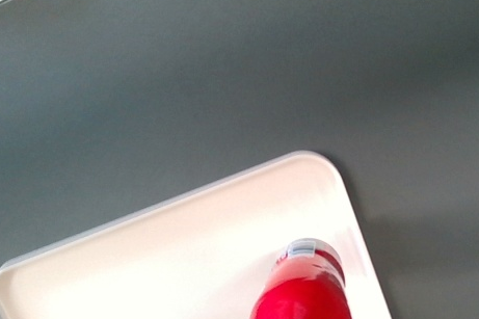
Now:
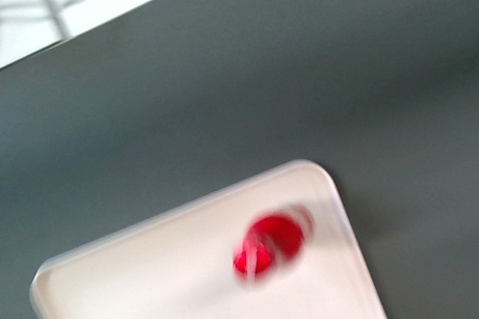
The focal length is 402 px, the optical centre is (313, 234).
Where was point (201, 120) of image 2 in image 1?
[181, 96]
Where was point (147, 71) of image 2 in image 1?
[115, 34]
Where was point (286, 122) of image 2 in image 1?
[285, 100]
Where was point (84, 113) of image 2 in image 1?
[43, 87]
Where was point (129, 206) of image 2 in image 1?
[98, 200]
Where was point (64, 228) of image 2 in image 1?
[26, 223]
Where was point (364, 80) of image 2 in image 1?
[384, 48]
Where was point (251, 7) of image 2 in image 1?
out of view
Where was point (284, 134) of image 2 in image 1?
[282, 116]
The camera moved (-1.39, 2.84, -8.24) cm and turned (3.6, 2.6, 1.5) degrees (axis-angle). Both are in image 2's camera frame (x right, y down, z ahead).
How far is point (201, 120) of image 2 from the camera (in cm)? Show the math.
Same point in image 1: (181, 96)
Lens distortion: small
Without the rotation = (181, 96) rotated by (-3.6, -2.6, -1.5) degrees = (160, 125)
Parallax in x = 160 − 201 = -41 px
Pixels from centre = 160 − 313 = -153 px
Depth = (focal length × move right − pixels from centre × move ahead) ÷ parallax = (402 × (-1.39) − (-153) × (-8.24)) ÷ (-41) = (-558.78 − 1260.72) ÷ (-41) = -1819.5 ÷ (-41) = 44.4 cm
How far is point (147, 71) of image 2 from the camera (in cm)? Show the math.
Same point in image 1: (115, 34)
Lens distortion: small
Without the rotation = (115, 34) rotated by (-3.6, -2.6, -1.5) degrees = (93, 66)
Parallax in x = 93 − 147 = -54 px
Pixels from centre = 93 − 313 = -220 px
Depth = (focal length × move right − pixels from centre × move ahead) ÷ parallax = (402 × (-1.39) − (-220) × (-8.24)) ÷ (-54) = (-558.78 − 1812.8) ÷ (-54) = -2371.58 ÷ (-54) = 43.9 cm
